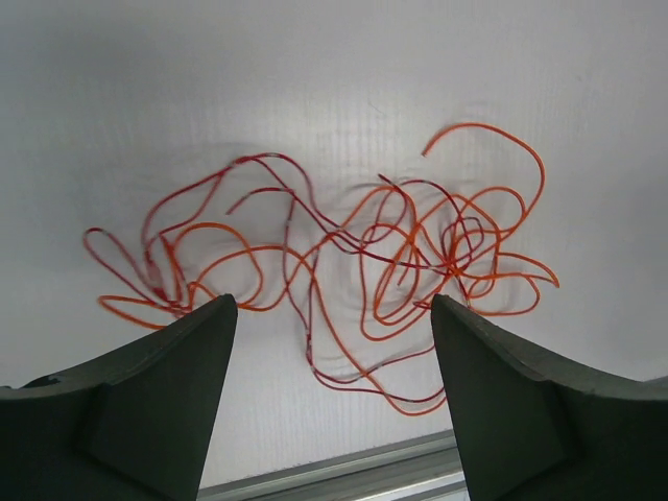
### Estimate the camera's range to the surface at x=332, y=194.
Estimated at 20.8 centimeters.

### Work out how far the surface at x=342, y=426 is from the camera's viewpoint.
25.4 centimeters from the camera.

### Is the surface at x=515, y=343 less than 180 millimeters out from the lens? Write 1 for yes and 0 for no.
1

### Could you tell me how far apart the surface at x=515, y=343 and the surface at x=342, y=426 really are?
Close to 18.3 centimeters.

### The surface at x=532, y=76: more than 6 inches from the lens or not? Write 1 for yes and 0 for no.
1

